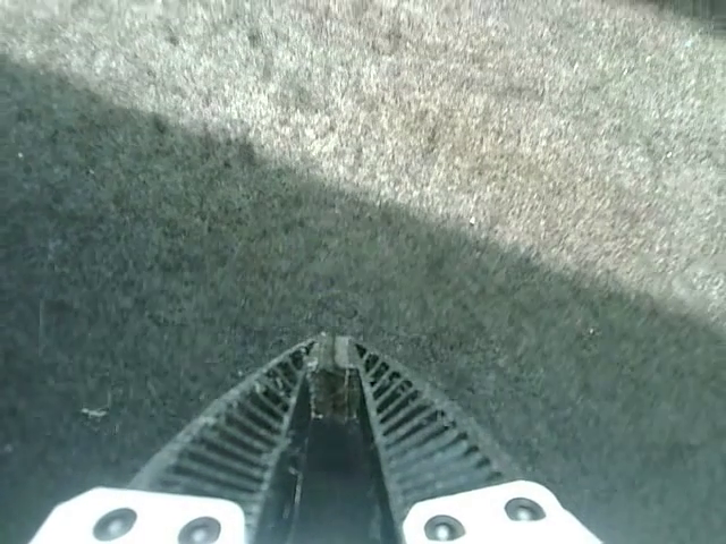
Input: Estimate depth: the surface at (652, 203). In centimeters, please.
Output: 15.2
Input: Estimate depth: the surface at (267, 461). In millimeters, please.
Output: 88
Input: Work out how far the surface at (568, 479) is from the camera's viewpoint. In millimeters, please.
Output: 135
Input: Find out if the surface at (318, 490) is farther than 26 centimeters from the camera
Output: No.
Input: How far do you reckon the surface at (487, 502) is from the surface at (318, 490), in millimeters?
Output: 62
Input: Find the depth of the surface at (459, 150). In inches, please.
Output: 6.1
